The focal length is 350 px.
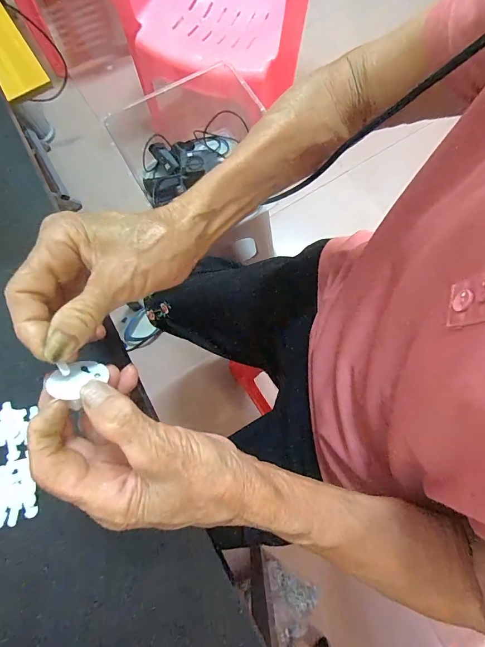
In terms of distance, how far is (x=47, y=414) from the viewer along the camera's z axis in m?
0.188

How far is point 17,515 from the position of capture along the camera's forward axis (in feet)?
0.779

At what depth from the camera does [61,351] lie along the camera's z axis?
192 millimetres

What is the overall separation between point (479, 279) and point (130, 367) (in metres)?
0.210

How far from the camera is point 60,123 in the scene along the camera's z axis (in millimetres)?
1234

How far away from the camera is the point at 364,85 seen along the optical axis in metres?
0.282

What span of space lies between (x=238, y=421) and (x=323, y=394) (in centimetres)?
59.1

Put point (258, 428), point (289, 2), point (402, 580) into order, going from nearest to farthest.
point (402, 580), point (258, 428), point (289, 2)

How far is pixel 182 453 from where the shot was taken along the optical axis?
18.2cm

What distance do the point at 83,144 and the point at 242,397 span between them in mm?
1105

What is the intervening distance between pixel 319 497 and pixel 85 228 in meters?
0.225

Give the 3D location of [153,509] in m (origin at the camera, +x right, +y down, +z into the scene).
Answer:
(-0.046, 0.097, 0.183)

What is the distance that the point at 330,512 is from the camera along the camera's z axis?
0.231 m

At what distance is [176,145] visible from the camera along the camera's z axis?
0.798 meters

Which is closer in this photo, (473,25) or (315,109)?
(473,25)

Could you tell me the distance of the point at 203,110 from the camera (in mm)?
1207

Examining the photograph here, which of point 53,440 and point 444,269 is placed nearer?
point 53,440

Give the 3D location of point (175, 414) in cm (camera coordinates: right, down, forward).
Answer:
(-17.8, 24.2, 93.8)

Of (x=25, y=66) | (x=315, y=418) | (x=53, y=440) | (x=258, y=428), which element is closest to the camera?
(x=53, y=440)

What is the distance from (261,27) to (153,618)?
137.8cm

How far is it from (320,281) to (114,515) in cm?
35.8

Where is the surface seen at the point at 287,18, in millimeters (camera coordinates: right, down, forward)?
(103, -694, 798)

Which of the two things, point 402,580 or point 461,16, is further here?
point 402,580
